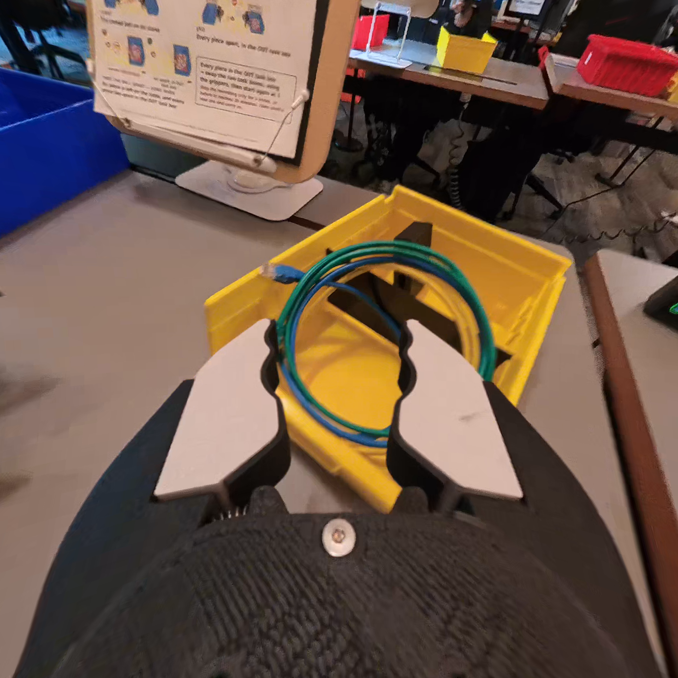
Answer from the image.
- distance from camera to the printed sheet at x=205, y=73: 34 centimeters
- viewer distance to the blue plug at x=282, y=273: 24 centimeters
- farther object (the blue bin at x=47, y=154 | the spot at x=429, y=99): The spot at x=429, y=99
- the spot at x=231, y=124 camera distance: 35 centimeters
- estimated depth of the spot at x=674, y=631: 20 centimeters
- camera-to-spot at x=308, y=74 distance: 32 centimeters
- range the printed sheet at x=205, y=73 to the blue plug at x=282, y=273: 30 centimeters
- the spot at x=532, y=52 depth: 235 centimeters
